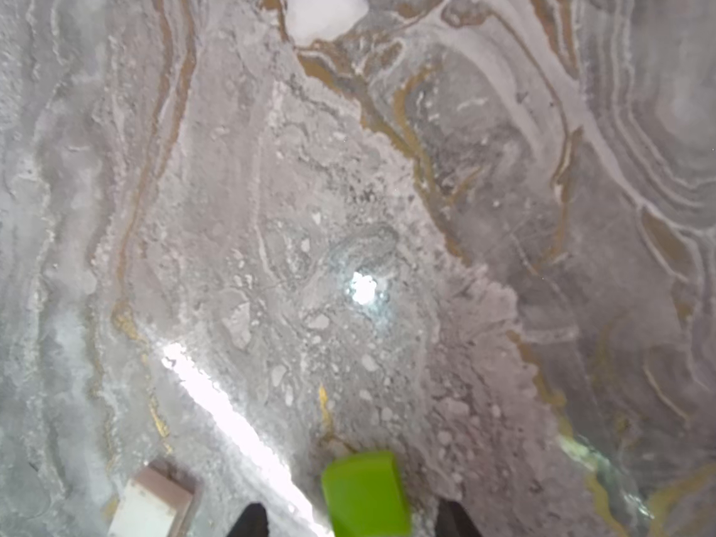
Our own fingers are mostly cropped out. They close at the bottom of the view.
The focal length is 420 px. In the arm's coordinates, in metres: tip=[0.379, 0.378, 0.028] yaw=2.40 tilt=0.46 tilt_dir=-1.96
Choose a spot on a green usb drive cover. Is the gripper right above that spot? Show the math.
Green usb drive cover: pixel (364, 495)
Going straight down, the gripper lands at: (353, 517)
Error right in the image ≈ 0.003 m
Error up in the image ≈ 0.006 m
Image right, in the arm's axes = (cos(yaw), sin(yaw)) = (cos(2.40), sin(2.40)) = (-0.737, 0.675)
Image up, in the arm's axes = (-sin(yaw), cos(yaw)) = (-0.675, -0.737)
Move = error right × image right + error up × image up = 0.003 × (-0.737, 0.675) + 0.006 × (-0.675, -0.737) = (-0.006, -0.002) m
Target = tip + move = (0.379, 0.378) + (-0.006, -0.002) = (0.373, 0.376) m
Length of the move = √((-0.006)² + (-0.002)²) = 0.006 m
Lined up (within 0.02 m)? 0.006 < 0.02, so yes
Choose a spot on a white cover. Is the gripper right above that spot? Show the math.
White cover: pixel (152, 514)
Going straight down, the gripper lands at: (353, 517)
Error right in the image ≈ -0.053 m
Error up in the image ≈ -0.005 m
Image right, in the arm's axes = (cos(yaw), sin(yaw)) = (cos(2.40), sin(2.40)) = (-0.737, 0.675)
Image up, in the arm's axes = (-sin(yaw), cos(yaw)) = (-0.675, -0.737)
Move = error right × image right + error up × image up = -0.053 × (-0.737, 0.675) + (-0.005) × (-0.675, -0.737) = (0.042, -0.032) m
Target = tip + move = (0.379, 0.378) + (0.042, -0.032) = (0.421, 0.346) m
Length of the move = √(0.042² + (-0.032)²) = 0.053 m
Lined up (within 0.02 m)? 0.053 ≥ 0.02, so no
